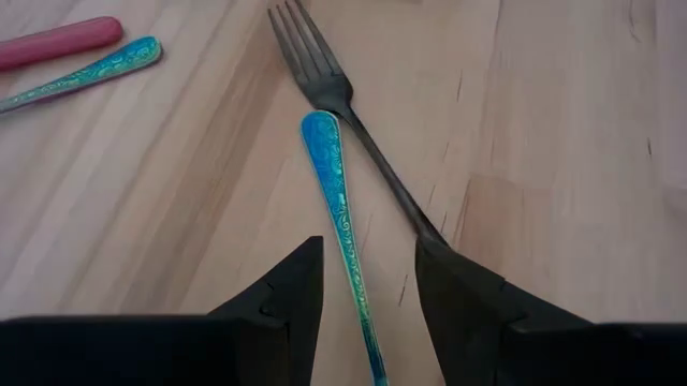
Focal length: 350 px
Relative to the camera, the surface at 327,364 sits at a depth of 14.4 centimetres.
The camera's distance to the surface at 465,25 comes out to 20.7 centimetres.
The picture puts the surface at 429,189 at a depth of 17.1 centimetres.
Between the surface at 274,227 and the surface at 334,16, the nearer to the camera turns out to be the surface at 274,227.
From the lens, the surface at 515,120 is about 18.4 centimetres away.
